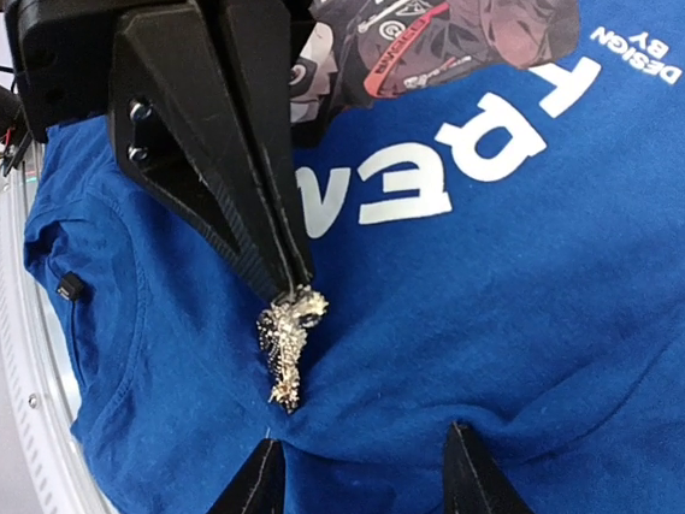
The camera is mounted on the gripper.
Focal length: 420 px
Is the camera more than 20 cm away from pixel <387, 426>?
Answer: Nope
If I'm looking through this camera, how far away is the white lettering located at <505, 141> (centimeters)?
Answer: Maybe 12.4 cm.
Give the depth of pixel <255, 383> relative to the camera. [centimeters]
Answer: Roughly 12.3 cm from the viewpoint.
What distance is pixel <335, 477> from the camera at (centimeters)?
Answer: About 11.2 cm from the camera.
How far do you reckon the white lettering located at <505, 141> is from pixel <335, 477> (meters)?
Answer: Around 0.117 m.
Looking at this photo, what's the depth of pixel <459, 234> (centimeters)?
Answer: Maybe 12.3 cm.
